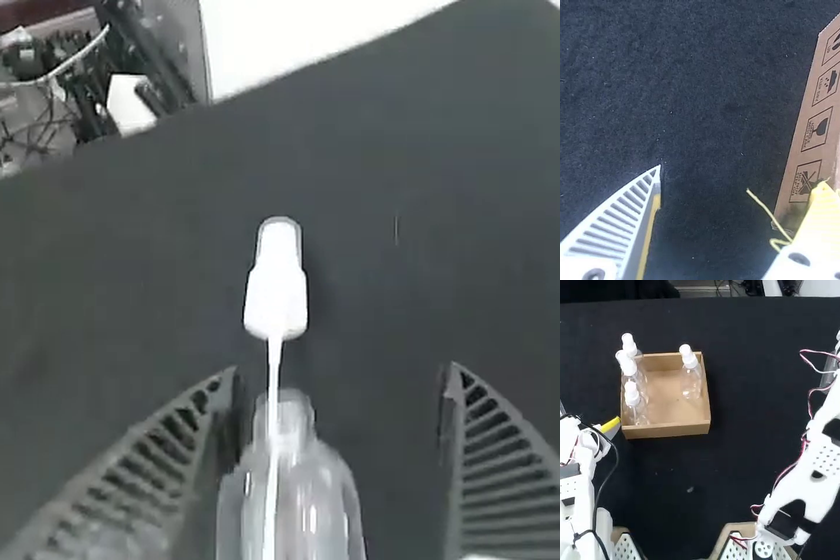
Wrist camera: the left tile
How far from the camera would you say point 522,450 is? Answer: Roughly 10.3cm
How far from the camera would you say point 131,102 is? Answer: Roughly 110.0cm
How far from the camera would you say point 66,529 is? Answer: Roughly 9.0cm
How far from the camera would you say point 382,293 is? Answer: Roughly 24.5cm
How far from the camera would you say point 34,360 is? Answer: Roughly 24.2cm
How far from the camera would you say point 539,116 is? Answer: Roughly 28.4cm
